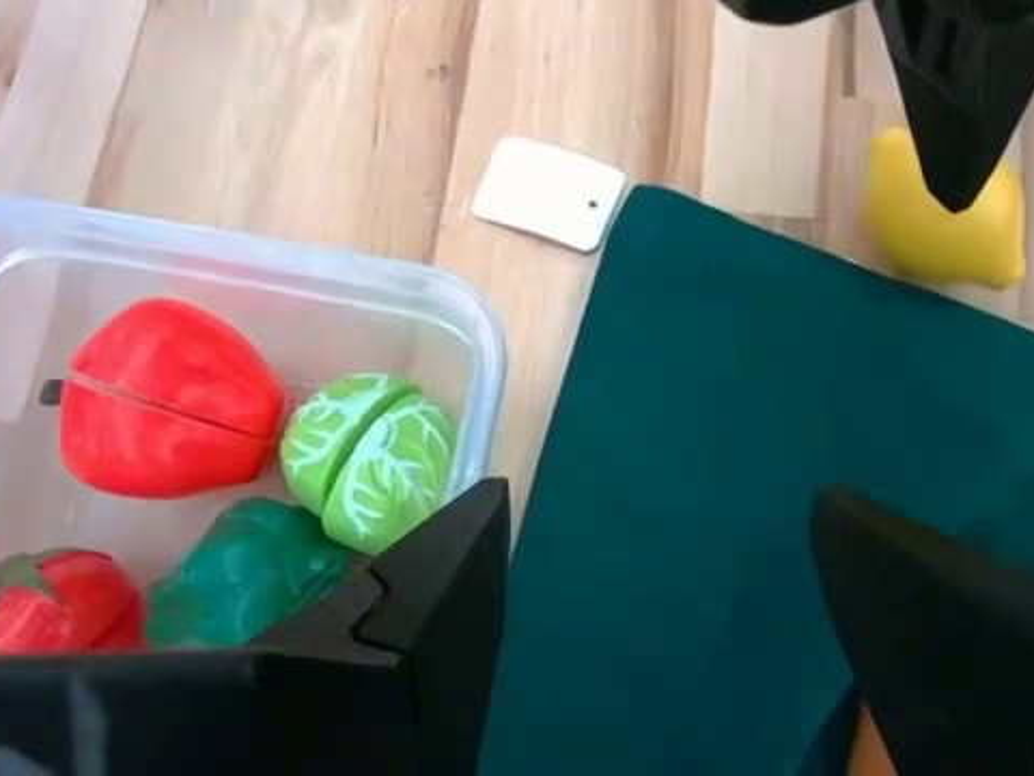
the white block length estimate = 53 millimeters
depth reading for the dark teal cloth = 226 millimeters
